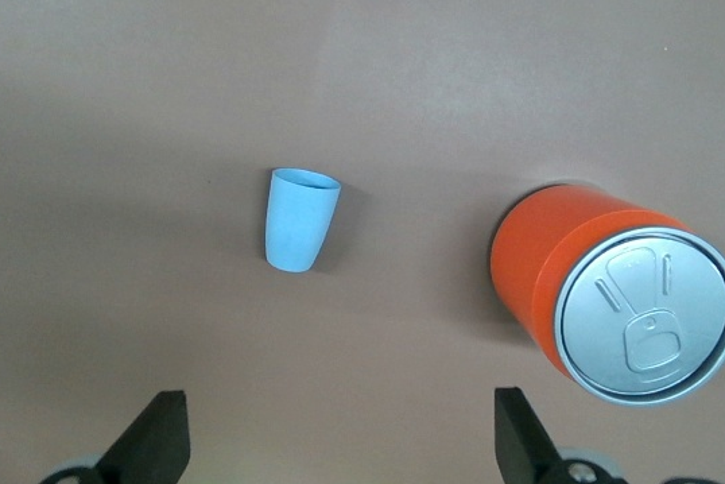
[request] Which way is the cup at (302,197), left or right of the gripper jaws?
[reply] Left
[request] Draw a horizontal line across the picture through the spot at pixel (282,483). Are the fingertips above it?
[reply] Yes
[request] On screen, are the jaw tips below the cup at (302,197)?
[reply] Yes
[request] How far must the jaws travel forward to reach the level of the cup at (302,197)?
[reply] Approximately 0.408m
